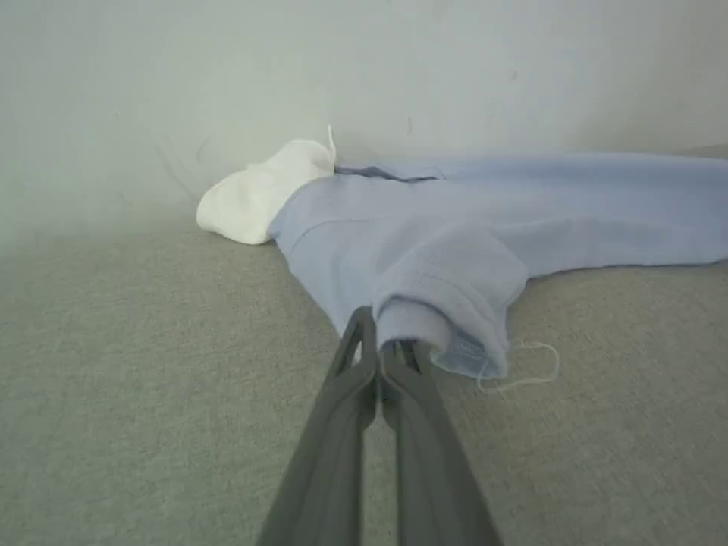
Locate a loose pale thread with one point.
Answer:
(556, 363)

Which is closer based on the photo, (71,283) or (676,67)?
(71,283)

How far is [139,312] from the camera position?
24.0cm

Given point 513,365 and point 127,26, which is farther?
point 127,26

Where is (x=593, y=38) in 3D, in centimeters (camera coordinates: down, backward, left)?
(-27.1, -39.9, -26.4)

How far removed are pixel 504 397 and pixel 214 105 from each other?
0.36 metres

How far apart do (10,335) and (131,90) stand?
23.1 cm

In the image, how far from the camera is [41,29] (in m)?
0.29

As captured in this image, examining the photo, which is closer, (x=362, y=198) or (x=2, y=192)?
(x=362, y=198)

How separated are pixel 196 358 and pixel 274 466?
7.9 cm

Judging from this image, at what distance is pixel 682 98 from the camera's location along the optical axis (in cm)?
49.0

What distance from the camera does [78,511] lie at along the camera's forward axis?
0.16 m

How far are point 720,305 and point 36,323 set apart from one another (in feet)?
1.40

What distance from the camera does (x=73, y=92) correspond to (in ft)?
1.10

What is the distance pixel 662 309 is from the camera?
0.21 m

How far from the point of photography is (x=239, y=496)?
160mm

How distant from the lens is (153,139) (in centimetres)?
38.1

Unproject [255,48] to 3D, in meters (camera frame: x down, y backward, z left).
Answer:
(-0.205, -0.340, 0.099)
